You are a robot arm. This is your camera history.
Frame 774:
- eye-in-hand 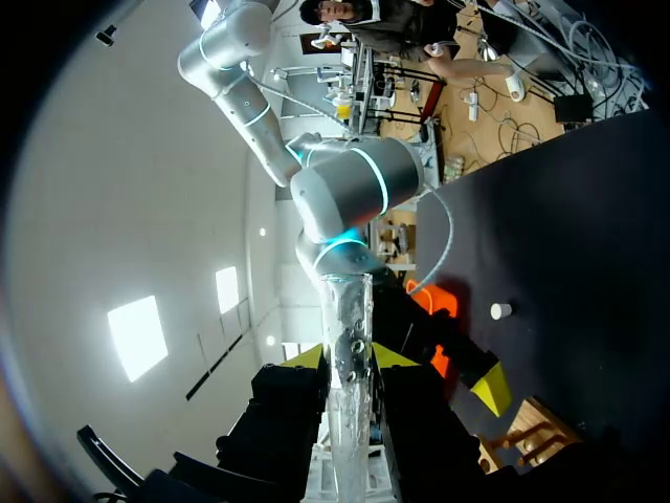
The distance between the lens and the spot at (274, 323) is 499 cm.
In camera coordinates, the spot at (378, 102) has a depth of 364 cm.
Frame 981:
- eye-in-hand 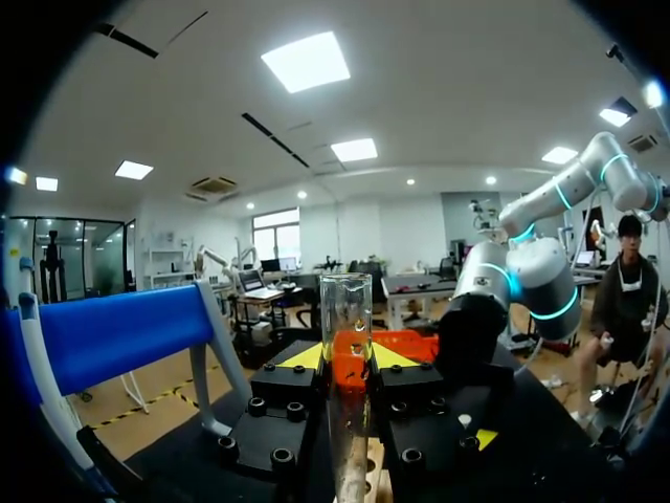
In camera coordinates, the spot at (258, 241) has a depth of 597 cm.
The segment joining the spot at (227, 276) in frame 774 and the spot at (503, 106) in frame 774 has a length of 360 cm.
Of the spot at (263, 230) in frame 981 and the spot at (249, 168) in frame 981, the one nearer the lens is the spot at (249, 168) in frame 981.
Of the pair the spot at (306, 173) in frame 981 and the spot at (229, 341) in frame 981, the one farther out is the spot at (306, 173) in frame 981.
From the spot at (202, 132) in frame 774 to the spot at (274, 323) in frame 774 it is 429 cm.
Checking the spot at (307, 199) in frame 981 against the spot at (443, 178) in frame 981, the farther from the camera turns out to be the spot at (307, 199) in frame 981.
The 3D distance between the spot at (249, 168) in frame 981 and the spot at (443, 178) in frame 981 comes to 366 cm.
